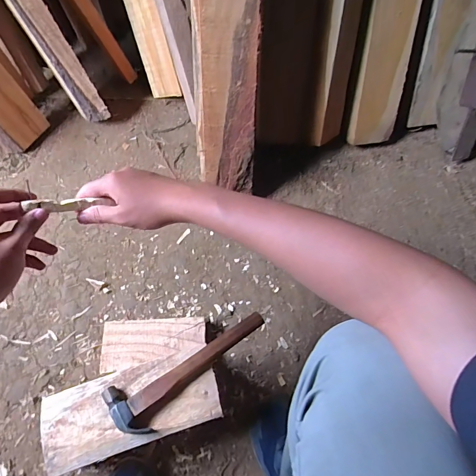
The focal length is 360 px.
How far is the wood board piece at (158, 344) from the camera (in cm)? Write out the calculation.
Opposite edges: (101, 348), (205, 342)
True span parallel to the image plane ≈ 20.7 cm
Span in the image = √((205 − 101)² + (348 − 342)²) = 104 px
Distance = focal length × true span ÷ span in the image = 360 × 20.7 ÷ 104 = 71.7 cm
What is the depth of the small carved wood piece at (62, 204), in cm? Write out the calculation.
Opposite edges: (21, 207), (115, 204)
True span parallel to the image plane ≈ 11.0 cm
Span in the image = √((115 − 21)² + (207 − 204)²) = 94 px
Distance = focal length × true span ÷ span in the image = 360 × 11.0 ÷ 94 = 42.1 cm
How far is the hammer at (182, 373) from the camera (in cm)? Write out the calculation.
Opposite edges: (105, 403), (264, 322)
True span parallel to the image plane ≈ 28.7 cm
Span in the image = √((264 − 105)² + (403 − 322)²) = 178 px
Distance = focal length × true span ÷ span in the image = 360 × 28.7 ÷ 178 = 58.0 cm
